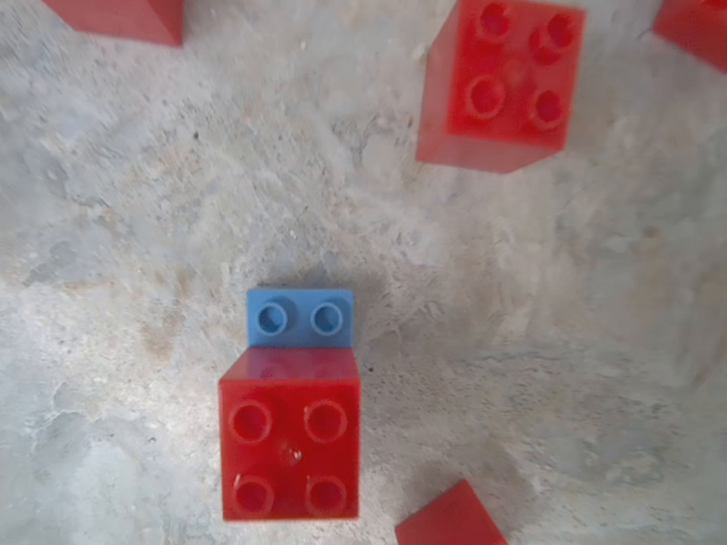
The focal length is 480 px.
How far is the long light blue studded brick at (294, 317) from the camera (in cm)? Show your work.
Real size: about 3.1 cm
Edge pixels: (246, 317), (352, 318)
Size in the image = sqrt((352 - 246)^2 + (318 - 317)^2) = 106 px
Distance from the camera = focal length * real size / size in the image = 480 * 3.1 / 106 = 14.0 cm
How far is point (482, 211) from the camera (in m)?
0.16
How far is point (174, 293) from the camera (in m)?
0.16
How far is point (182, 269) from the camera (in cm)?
15.6
